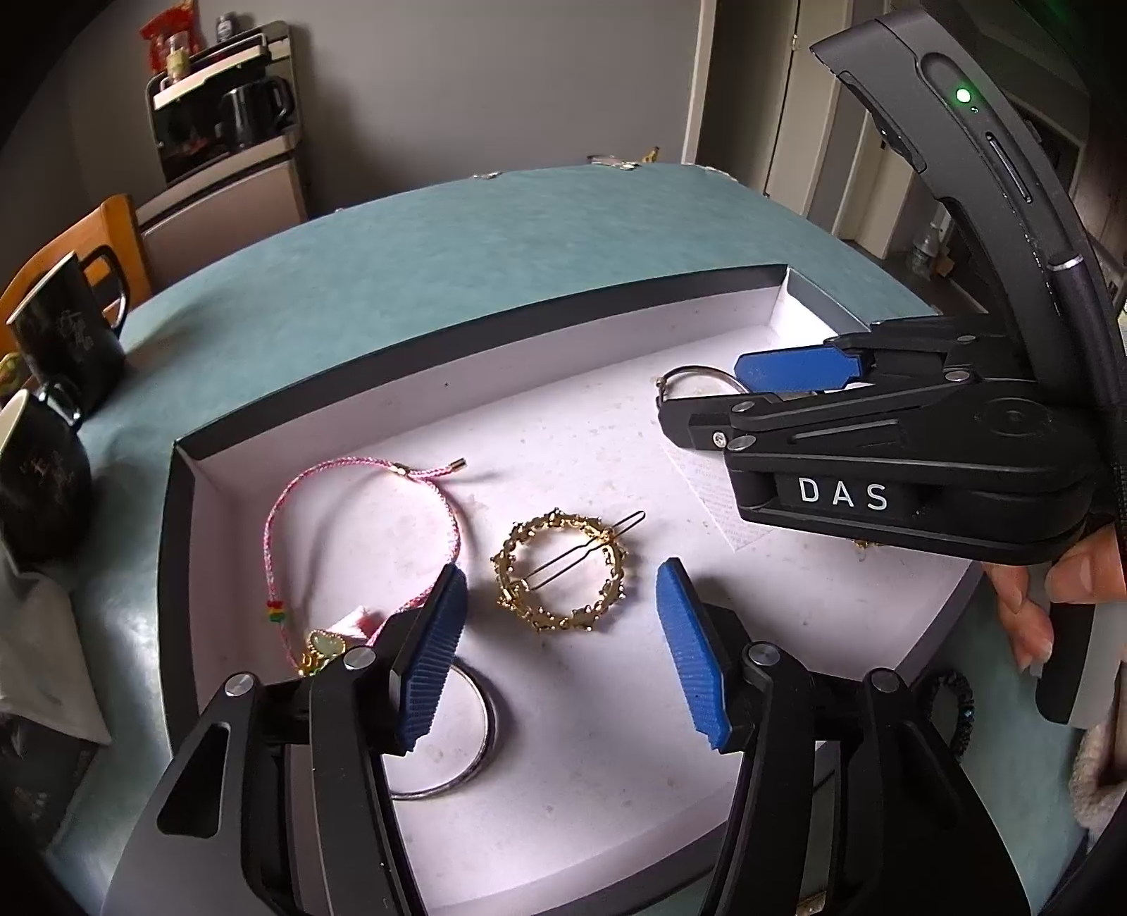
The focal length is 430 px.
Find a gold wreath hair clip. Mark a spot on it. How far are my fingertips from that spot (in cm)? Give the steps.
Where the fingertips would meet: pixel (562, 579), depth: about 13.1 cm
Gold wreath hair clip: pixel (518, 592), depth: about 12.4 cm
Ahead = object depth - fingertip depth = 12.4 - 13.1 = -0.7 cm
Right of the fingertips: about -1.3 cm
Down from the fingertips: about 0.2 cm
Total distance = sqrt(ahead^2 + right^2 + down^2) = sqrt((-0.7)^2 + (-1.3)^2 + 0.2^2) = 1.5 cm
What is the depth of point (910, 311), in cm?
27.2
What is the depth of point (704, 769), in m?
0.096
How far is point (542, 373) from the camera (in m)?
0.176
